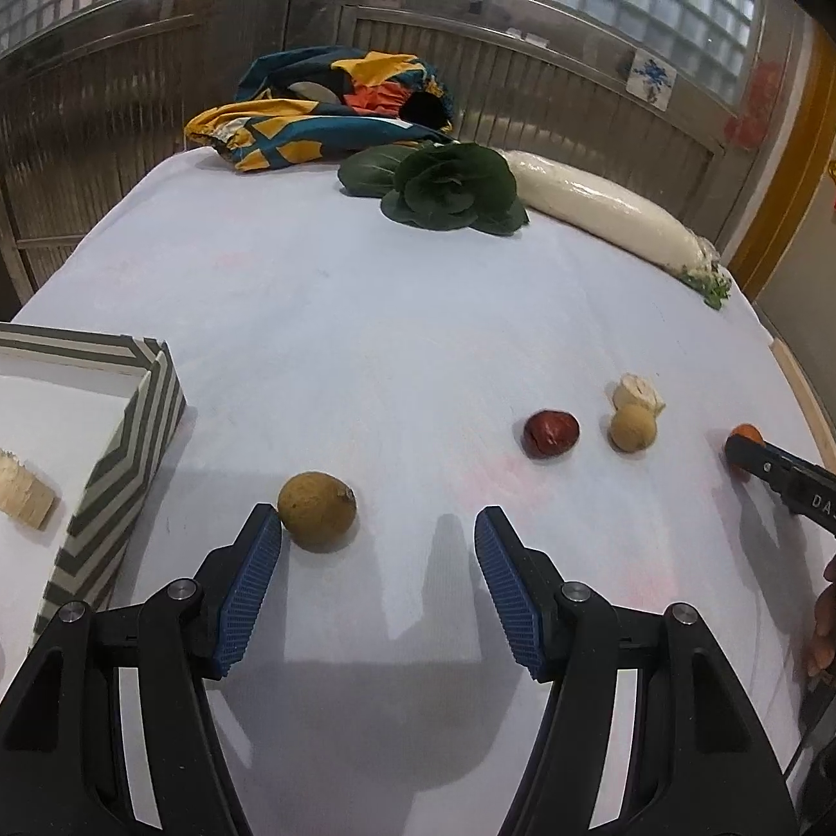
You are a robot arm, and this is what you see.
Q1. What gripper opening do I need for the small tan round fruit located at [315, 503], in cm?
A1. 2.5

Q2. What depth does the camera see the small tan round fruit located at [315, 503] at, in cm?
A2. 11.7

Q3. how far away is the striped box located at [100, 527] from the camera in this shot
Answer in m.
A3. 0.096

